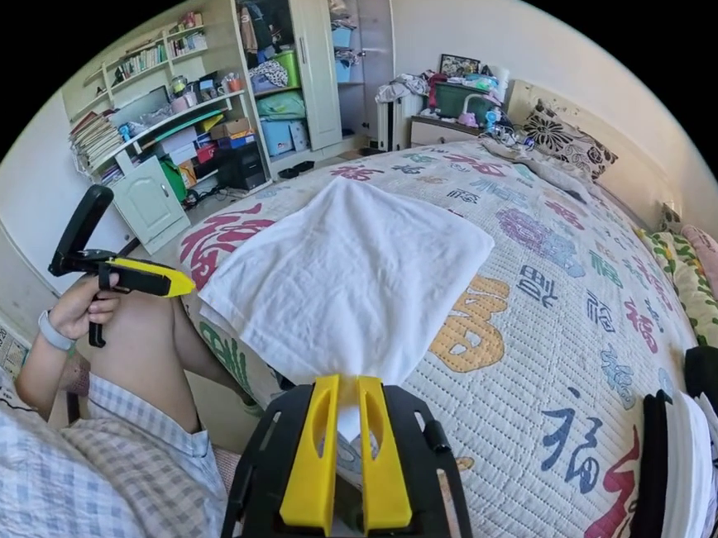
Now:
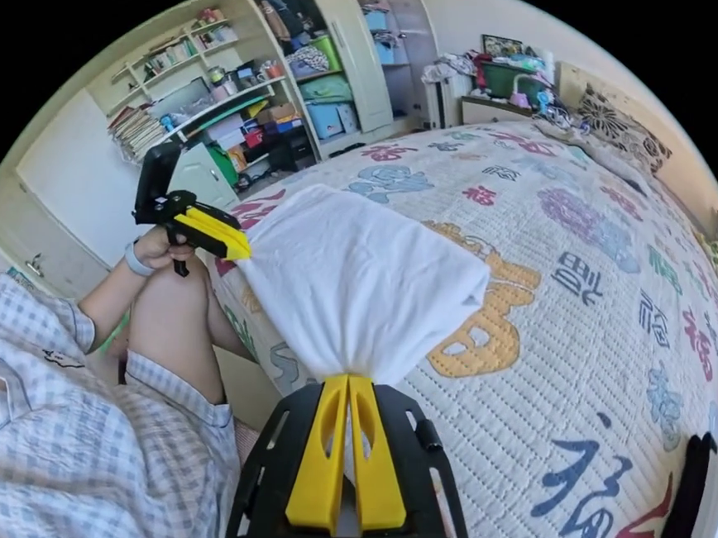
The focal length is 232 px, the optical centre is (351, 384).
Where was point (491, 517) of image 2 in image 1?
[514, 478]
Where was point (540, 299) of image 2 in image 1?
[511, 306]
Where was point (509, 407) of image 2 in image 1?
[507, 390]
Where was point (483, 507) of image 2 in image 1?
[507, 472]
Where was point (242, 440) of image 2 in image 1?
[225, 465]
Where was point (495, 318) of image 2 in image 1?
[481, 323]
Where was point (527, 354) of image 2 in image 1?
[509, 349]
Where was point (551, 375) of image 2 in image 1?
[530, 364]
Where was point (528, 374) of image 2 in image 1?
[514, 365]
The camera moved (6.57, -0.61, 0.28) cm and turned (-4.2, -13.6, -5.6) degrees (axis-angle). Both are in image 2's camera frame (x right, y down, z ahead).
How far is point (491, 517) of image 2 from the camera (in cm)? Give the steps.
Same point in image 1: (514, 478)
Lens distortion: too large to triangulate
Depth ≈ 11.9 cm
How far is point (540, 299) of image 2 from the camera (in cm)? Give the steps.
Same point in image 1: (511, 306)
Lens distortion: too large to triangulate
Depth ≈ 15.9 cm
